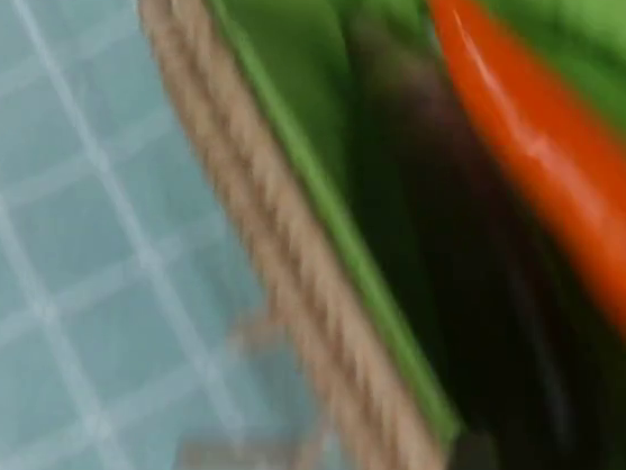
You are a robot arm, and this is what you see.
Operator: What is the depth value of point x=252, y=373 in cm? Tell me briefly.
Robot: I'd estimate 35.8 centimetres.
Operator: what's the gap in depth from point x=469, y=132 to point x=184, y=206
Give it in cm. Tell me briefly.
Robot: It's 9.3 centimetres deeper.
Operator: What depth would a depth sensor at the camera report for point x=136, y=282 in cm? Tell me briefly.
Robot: Roughly 37.7 centimetres from the viewpoint.
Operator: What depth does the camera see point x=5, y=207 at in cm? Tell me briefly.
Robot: 39.7 centimetres, roughly.
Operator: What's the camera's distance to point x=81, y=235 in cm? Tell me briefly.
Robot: Depth: 38.8 centimetres.
